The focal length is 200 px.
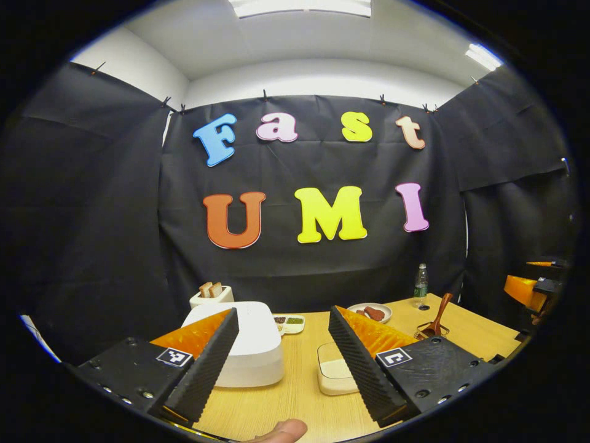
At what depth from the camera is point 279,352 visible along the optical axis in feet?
0.984

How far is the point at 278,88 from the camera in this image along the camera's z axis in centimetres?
103.8

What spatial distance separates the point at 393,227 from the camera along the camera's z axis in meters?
0.954

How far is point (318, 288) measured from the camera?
925mm

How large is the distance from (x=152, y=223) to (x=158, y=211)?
0.117 metres

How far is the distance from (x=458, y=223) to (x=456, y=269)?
338 mm

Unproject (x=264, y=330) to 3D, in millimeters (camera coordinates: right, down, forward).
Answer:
(-66, 271, 367)

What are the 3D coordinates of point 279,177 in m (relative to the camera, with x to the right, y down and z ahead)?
(-0.077, -0.258, 0.986)

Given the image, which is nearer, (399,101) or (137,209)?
(137,209)

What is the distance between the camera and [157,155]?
0.869 metres

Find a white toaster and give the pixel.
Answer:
(210, 295)

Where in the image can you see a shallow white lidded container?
(335,375)

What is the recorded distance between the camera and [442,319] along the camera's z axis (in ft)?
1.706

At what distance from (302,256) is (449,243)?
0.932 m

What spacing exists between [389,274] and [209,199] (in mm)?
1056

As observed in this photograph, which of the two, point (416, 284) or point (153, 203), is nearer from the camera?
point (416, 284)

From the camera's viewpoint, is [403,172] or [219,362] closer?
[219,362]

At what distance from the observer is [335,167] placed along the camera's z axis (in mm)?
996

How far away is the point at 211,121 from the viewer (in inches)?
38.75
